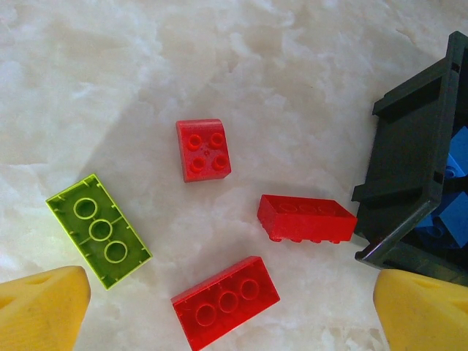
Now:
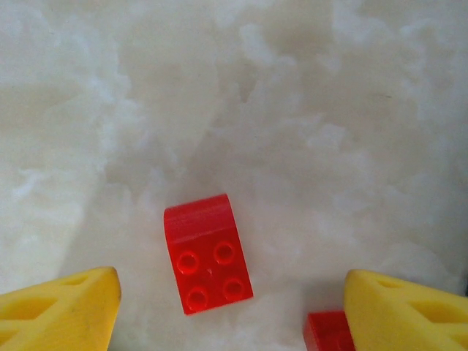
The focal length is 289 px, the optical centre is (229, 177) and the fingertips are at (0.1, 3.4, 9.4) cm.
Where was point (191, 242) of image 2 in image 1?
[197, 131]
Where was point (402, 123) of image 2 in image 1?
[318, 102]
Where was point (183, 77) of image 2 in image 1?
[195, 51]
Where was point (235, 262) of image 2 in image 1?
[223, 146]
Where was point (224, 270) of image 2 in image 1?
[216, 150]
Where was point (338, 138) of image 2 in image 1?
[282, 103]
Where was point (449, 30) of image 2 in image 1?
[342, 61]
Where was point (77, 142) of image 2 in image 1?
[122, 73]
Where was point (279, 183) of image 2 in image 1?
[248, 121]
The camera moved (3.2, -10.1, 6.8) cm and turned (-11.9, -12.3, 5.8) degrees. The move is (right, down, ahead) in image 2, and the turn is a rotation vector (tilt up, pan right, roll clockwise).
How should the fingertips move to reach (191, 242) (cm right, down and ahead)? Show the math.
Same point in image 1: (197, 131)
Lens distortion: small
With the camera's turn undone = (197, 131) rotated by (11.9, 12.3, -5.8) degrees = (251, 67)
Disparity in y = 67 - 242 = -175 px
Pixels from centre = 67 - 177 = -110 px
Depth = (focal length · move down - pixels from centre · move ahead) / disparity = (289 · (-10.1) - (-110) · 6.8) / (-175) = (-2918.9 - (-748)) / (-175) = -2170.9 / (-175) = 12.4 cm
Right of the camera = (x - centre x) · depth / focal length = (191 - 229) · 12.4 / 289 = -1.6 cm
Down from the camera = (y - centre y) · depth / focal length = (242 - 177) · 12.4 / 289 = 2.8 cm
Offset = (right, down, depth) - fingertips = (-1.6, 2.8, 12.4) - (0.1, 3.4, 9.4) = (-1.7, -0.6, 3.0) cm
Would closing now pinch that exact spot? no
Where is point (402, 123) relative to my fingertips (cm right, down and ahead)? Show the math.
Same point in image 1: (318, 102)
Lens distortion: small
With the camera's turn undone = (318, 102) rotated by (11.9, 12.3, -5.8) degrees = (391, 7)
Disparity in y = 7 - 123 = -116 px
Pixels from centre = 7 - 177 = -170 px
Depth = (focal length · move down - pixels from centre · move ahead) / disparity = (289 · (-10.1) - (-170) · 6.8) / (-116) = (-2918.9 - (-1156)) / (-116) = -1762.9 / (-116) = 15.2 cm
Right of the camera = (x - centre x) · depth / focal length = (402 - 229) · 15.2 / 289 = 9.1 cm
Down from the camera = (y - centre y) · depth / focal length = (123 - 177) · 15.2 / 289 = -2.8 cm
Offset = (right, down, depth) - fingertips = (9.1, -2.8, 15.2) - (0.1, 3.4, 9.4) = (9.0, -6.2, 5.8) cm
Would closing now pinch that exact spot? no
